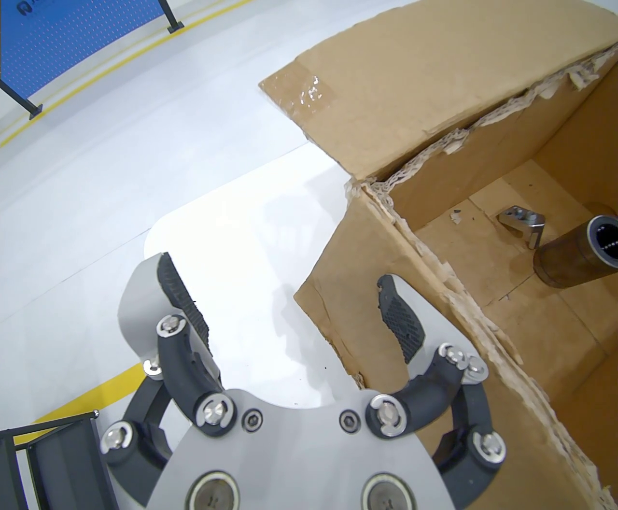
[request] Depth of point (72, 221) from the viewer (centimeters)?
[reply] 123.2 centimeters
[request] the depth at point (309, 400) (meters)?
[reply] 0.228 meters
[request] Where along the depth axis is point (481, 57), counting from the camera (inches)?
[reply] 5.3 inches
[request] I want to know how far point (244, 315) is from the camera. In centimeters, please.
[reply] 26.5 centimeters
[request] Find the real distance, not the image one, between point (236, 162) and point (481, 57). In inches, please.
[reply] 47.6 inches
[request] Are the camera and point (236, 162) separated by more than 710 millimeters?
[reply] yes
